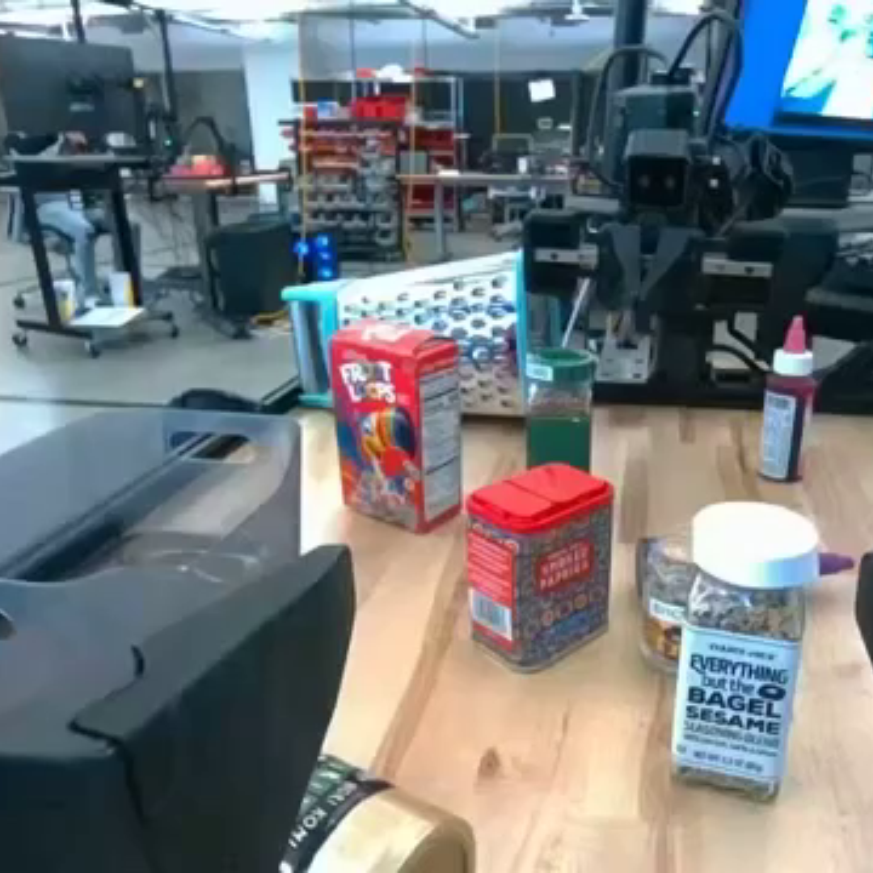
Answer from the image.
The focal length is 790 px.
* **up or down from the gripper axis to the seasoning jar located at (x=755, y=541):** down
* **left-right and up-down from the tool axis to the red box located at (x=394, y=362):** left by 4.0 inches and down by 2.6 inches
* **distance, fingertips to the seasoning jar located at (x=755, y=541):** 8.0 inches
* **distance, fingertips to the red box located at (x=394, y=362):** 16.0 inches
